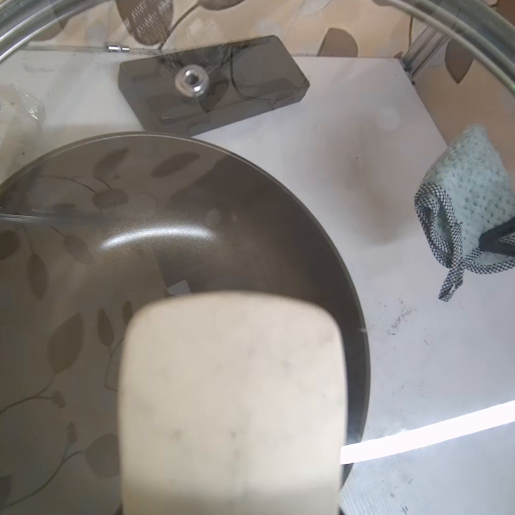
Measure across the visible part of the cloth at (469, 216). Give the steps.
Real span ≈ 13.1 cm
Edge pixels: (450, 144), (484, 273)
Apparent span = √((484 − 450)² + (273 − 144)²) = 133 px
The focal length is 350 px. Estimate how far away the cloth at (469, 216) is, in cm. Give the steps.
Distance = focal length × real span / apparent span = 350 × 13.1 / 133 = 34.5 cm
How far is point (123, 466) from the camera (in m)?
0.068
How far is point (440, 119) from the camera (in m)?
0.652
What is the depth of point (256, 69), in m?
0.465
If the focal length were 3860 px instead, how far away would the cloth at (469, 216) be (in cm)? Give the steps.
Distance = focal length × real span / apparent span = 3860 × 13.1 / 133 = 380.2 cm
